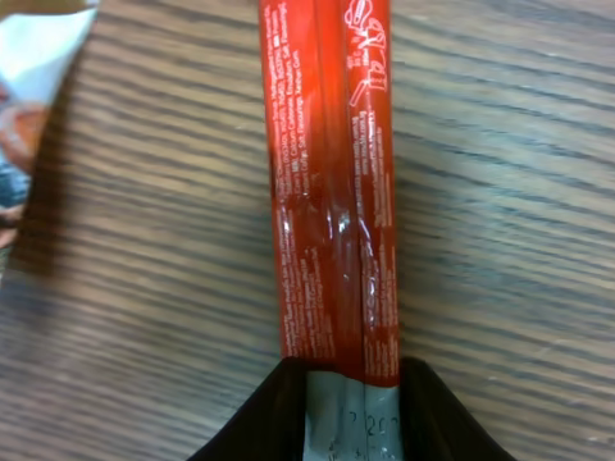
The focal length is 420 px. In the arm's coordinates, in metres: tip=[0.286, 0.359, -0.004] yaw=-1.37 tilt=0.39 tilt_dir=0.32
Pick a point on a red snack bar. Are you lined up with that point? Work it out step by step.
Red snack bar: at (332, 192)
Spot straight below the gripper: (359, 381)
Error right in the picture ≈ -0.006 m
Error up in the picture ≈ 0.043 m
Picture right, in the arm's axes = (cos(yaw), sin(yaw)) = (cos(-1.37), sin(-1.37)) = (0.199, -0.980)
Picture up, in the arm's axes = (-sin(yaw), cos(yaw)) = (0.980, 0.199)
Move = error right * picture right + error up * picture up = -0.006 * (0.199, -0.980) + 0.043 * (0.980, 0.199) = (0.041, 0.014) m
Goal = tip + move = (0.286, 0.359) + (0.041, 0.014) = (0.327, 0.373) m
Distance to move = sqrt(0.041^2 + 0.014^2) = 0.043 m
Lined up (within 0.02 m)? 0.043 >= 0.02, so no
